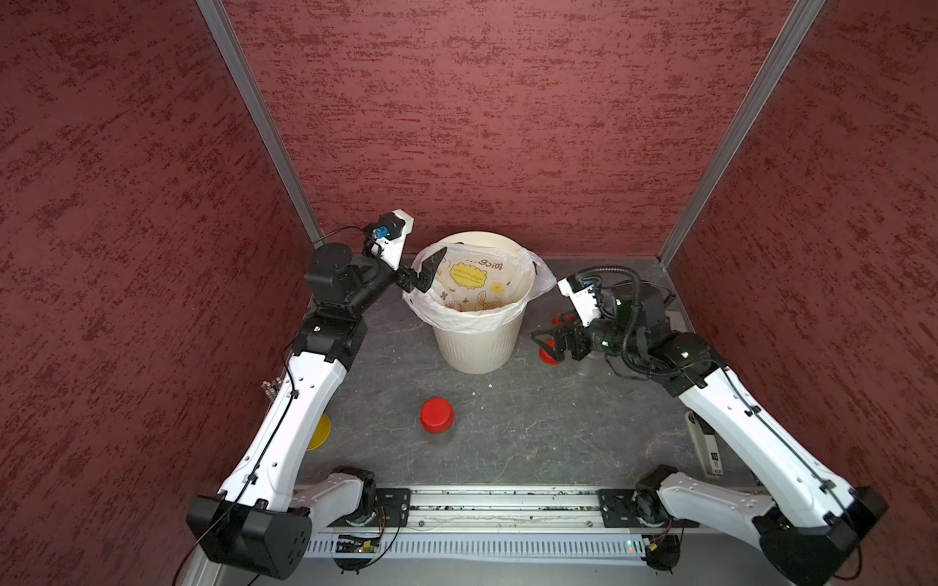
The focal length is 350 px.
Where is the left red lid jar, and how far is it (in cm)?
(437, 414), 75.8 cm
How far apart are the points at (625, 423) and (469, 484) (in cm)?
41.0
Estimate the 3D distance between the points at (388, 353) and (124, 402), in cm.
53.0
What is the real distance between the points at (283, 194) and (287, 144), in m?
0.140
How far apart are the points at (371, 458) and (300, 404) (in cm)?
45.8
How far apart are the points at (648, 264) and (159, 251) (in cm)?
129.4
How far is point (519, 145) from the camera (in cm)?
94.3
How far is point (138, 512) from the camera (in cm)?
58.6
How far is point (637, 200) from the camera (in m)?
1.094
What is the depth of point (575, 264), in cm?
123.5
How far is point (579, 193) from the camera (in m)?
1.066
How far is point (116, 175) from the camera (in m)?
0.546
